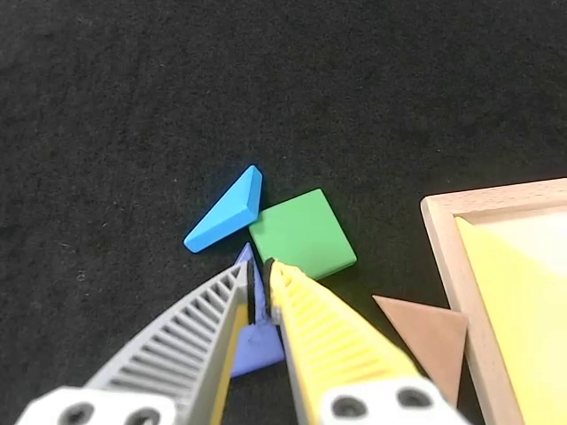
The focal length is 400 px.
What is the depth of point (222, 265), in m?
0.17
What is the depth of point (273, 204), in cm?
18.4
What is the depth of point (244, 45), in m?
0.22
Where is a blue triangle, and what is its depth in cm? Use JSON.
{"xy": [225, 212], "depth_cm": 16.5}
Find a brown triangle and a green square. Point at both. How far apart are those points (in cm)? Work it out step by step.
Brown triangle: at (429, 330), depth ≈ 15.6 cm
Green square: at (304, 235), depth ≈ 16.7 cm
Offset across the image ≈ 5.9 cm
Depth offset = 16.7 - 15.6 = 1.1 cm
Distance = sqrt(offset across the image^2 + depth offset^2) = sqrt(5.9^2 + 1.1^2) = 6.0 cm
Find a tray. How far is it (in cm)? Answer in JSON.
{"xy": [449, 253], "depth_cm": 16.9}
